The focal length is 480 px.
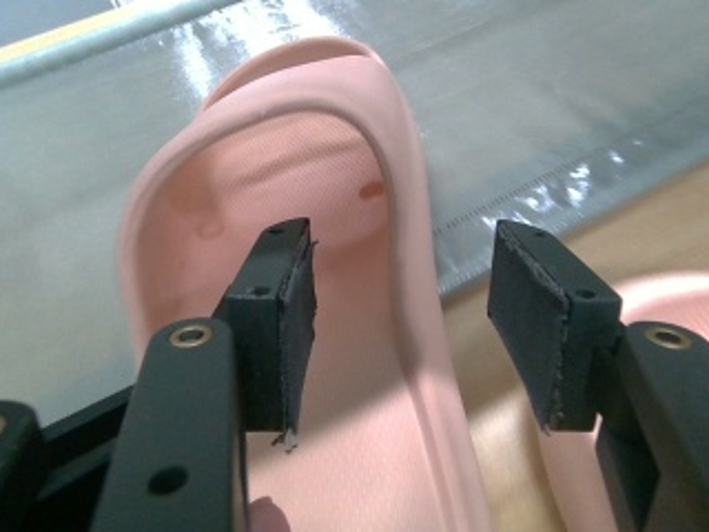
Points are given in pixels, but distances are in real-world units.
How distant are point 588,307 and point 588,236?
133 millimetres

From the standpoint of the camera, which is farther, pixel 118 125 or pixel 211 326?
pixel 118 125

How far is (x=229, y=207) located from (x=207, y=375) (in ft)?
0.398

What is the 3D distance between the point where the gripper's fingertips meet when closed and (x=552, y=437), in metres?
0.079

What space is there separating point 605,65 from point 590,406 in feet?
0.731

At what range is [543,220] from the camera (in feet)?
0.638

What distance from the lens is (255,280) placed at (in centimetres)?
8.4

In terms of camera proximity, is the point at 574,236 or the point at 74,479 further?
the point at 574,236

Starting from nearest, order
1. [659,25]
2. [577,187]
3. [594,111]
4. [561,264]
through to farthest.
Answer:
1. [561,264]
2. [577,187]
3. [594,111]
4. [659,25]

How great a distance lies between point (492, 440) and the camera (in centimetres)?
15.6

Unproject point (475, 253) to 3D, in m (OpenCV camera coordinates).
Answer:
(0.048, -0.005, 0.188)

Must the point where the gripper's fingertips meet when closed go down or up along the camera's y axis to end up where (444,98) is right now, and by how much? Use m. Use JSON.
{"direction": "up", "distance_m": 0.080}

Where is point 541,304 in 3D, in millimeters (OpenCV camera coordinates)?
(33, 7, 85)

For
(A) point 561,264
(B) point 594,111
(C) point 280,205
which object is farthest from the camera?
(B) point 594,111

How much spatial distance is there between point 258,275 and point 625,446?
6.5 centimetres

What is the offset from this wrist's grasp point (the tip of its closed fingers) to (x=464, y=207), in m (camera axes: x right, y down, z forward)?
(0.038, -0.020, 0.097)

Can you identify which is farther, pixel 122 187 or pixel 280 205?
pixel 122 187

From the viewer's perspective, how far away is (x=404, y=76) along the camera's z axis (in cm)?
25.2

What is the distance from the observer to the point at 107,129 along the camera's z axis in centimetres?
25.6

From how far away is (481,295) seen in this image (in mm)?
184

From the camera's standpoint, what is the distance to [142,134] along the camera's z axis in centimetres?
25.1

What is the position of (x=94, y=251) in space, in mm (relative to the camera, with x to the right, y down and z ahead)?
(-114, -6, 214)

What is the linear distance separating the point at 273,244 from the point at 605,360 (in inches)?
2.51

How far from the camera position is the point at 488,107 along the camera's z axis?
234 mm

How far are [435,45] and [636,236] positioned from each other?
149mm

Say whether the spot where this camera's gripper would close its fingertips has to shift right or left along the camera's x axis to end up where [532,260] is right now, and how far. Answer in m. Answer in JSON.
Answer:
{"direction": "right", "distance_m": 0.025}

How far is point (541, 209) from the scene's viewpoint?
198mm
